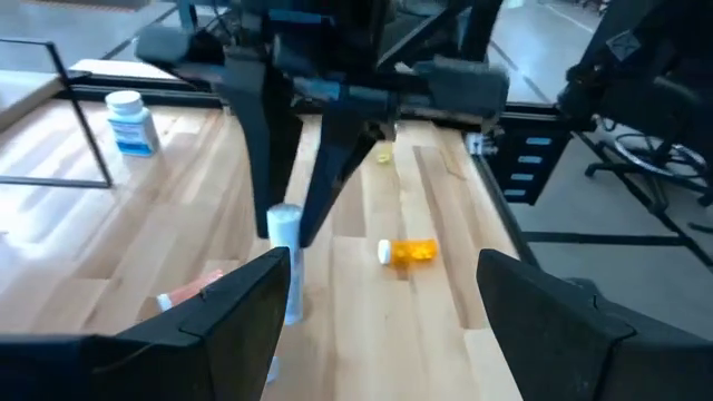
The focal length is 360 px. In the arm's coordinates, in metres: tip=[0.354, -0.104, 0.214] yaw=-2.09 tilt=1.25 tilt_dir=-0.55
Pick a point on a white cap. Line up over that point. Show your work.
White cap: pixel (384, 244)
Going straight down, the gripper lands: below the picture
Offset right in the picture: about 0.034 m
Offset up in the picture: about 0.210 m
Picture right, in the arm's axes = (cos(yaw), sin(yaw)) = (cos(-2.09), sin(-2.09)) = (-0.496, -0.868)
Picture up, in the arm's axes = (-sin(yaw), cos(yaw)) = (0.868, -0.496)
Move = offset right * picture right + offset up * picture up = 0.034 * (-0.496, -0.868) + 0.210 * (0.868, -0.496) = (0.165, -0.134) m
New position = tip + move = (0.354, -0.104) + (0.165, -0.134) = (0.519, -0.238) m
Length of the move = sqrt(0.165^2 + (-0.134)^2) = 0.213 m
Lined up before moving (within 0.02 m)? 0.213 >= 0.02, so no
